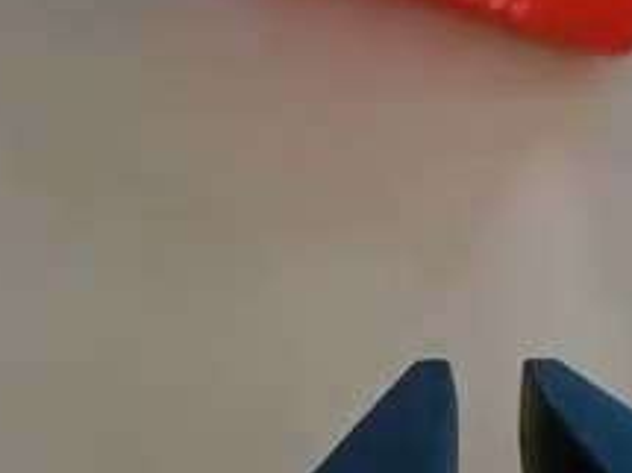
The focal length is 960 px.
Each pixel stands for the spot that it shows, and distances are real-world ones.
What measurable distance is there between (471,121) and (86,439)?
0.132 metres

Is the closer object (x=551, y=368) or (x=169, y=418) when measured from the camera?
(x=551, y=368)

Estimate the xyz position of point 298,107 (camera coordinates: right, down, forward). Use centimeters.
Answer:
(-0.4, -3.3, 25.0)

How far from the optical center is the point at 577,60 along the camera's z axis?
286 mm

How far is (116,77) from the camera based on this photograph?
240 mm

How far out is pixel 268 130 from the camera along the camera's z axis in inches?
9.60

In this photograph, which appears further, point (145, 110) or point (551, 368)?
point (145, 110)

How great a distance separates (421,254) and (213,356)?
0.059 m

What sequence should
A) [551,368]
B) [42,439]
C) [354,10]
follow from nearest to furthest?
[551,368]
[42,439]
[354,10]

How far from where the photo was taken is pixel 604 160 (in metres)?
0.269

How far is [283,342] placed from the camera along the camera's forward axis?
0.714ft

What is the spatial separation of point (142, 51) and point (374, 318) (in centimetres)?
8.8

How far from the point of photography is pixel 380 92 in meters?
0.259

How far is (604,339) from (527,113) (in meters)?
0.070

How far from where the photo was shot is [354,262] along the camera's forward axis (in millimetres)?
232

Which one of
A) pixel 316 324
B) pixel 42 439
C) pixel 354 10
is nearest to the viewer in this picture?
pixel 42 439

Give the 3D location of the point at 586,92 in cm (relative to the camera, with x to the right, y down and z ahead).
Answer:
(8.1, -4.3, 28.0)

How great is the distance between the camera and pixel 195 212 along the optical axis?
0.228 meters

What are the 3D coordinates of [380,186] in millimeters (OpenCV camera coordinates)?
(17, -13, 245)

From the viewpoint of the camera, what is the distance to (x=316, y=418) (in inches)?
8.30

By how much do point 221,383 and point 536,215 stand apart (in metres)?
0.098

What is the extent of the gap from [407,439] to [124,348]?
0.134 metres
